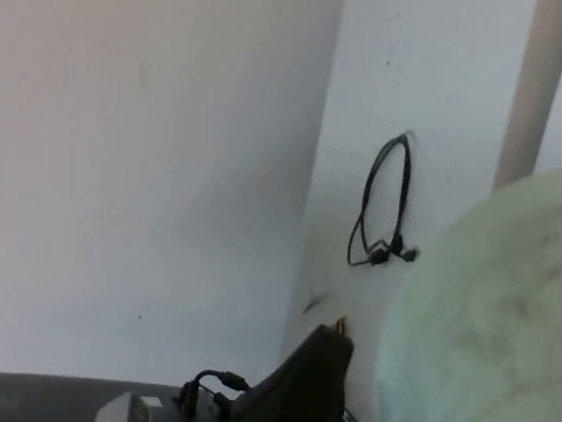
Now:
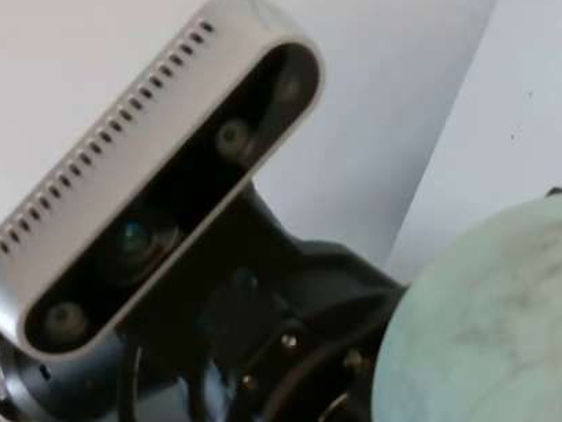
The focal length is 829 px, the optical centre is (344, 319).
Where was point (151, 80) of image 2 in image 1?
moved
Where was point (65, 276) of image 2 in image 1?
moved
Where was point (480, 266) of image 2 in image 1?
moved
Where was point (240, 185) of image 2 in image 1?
moved
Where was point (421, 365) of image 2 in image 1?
moved
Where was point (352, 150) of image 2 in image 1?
[252, 114]
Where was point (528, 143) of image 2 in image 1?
[398, 64]
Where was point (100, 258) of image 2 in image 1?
moved
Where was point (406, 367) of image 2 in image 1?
moved
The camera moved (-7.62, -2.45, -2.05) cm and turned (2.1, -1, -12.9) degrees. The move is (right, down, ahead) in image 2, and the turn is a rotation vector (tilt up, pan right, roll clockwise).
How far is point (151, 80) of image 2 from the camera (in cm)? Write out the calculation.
In image 1: it moved, so can't triangulate
Depth by eye ≈ 19.2 cm
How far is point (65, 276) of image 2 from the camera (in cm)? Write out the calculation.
In image 1: it moved, so can't triangulate
Depth by eye ≈ 19.2 cm
